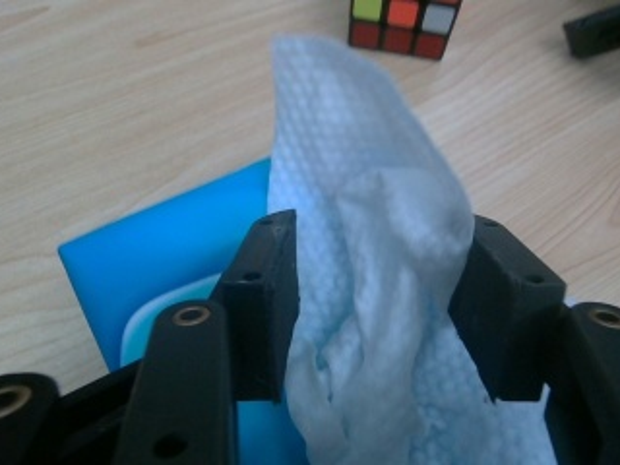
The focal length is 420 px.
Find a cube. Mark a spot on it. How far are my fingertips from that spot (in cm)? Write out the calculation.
Where the fingertips would meet: at (371, 260), depth ≈ 11.4 cm
Cube: at (400, 26), depth ≈ 22.5 cm
Forward = object depth - fingertip depth = 22.5 - 11.4 = 11.1 cm
Right of the fingertips ≈ 2.5 cm
Down from the fingertips ≈ -11.9 cm
Straight-line distance = √(forward² + right² + down²) = √(11.1² + 2.5² + (-11.9)²) = 16.5 cm
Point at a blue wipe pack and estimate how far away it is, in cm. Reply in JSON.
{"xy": [142, 258], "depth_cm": 11.9}
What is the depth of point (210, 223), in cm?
12.6
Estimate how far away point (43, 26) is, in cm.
24.5
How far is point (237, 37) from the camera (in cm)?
24.6
